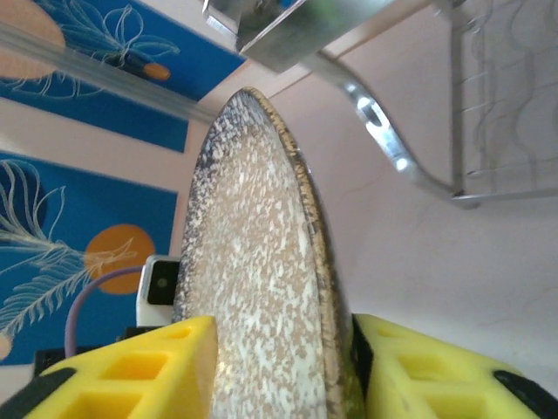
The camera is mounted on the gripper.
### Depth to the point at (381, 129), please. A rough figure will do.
0.32 m.

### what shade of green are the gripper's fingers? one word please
yellow

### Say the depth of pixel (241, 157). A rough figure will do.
0.19 m.

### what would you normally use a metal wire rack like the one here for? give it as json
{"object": "metal wire rack", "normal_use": "holding or drying things like dishes"}

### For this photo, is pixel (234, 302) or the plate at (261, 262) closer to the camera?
The plate at (261, 262).

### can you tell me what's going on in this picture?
a gripper is holding a speckled brown and white plate-like object on edge, with a metal wire rack and some blue patterned panels around it.

